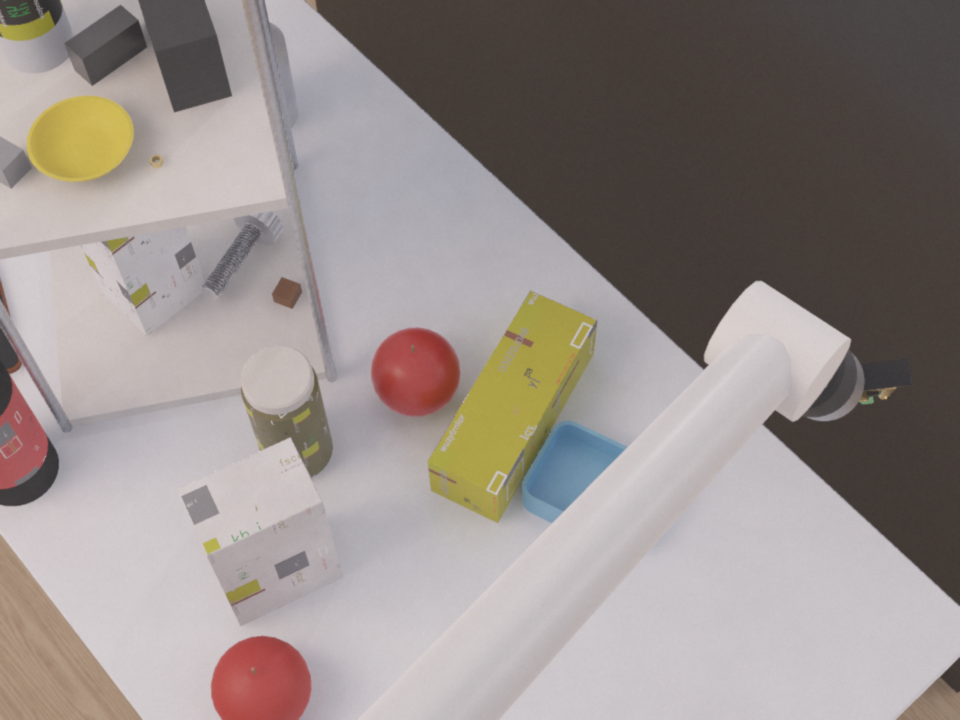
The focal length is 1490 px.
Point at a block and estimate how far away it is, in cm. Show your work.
Pixel: (106, 45)
Edges: (74, 67), (138, 22)
Size in pixels = √((138 − 74)² + (67 − 22)²) = 78 px
Real size ≈ 6.4 cm
Distance = focal length × real size / size in pixels = 1490 × 6.4 / 78 = 122.3 cm
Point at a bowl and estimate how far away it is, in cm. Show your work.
Pixel: (80, 138)
Edges: (27, 138), (132, 138)
Size in pixels = 132 − 27 = 105 px
Real size ≈ 8.2 cm
Distance = focal length × real size / size in pixels = 1490 × 8.2 / 105 = 116.4 cm
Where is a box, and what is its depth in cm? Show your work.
Pixel: (263, 530)
Edges: (208, 557), (322, 504)
Size in pixels = √((322 − 208)² + (557 − 504)²) = 126 px
Real size ≈ 9.8 cm
Distance = focal length × real size / size in pixels = 1490 × 9.8 / 126 = 115.9 cm
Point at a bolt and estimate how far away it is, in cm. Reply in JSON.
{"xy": [241, 248], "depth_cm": 144.5}
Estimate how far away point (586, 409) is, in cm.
140.5
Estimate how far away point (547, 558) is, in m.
0.72
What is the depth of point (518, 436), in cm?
132.0
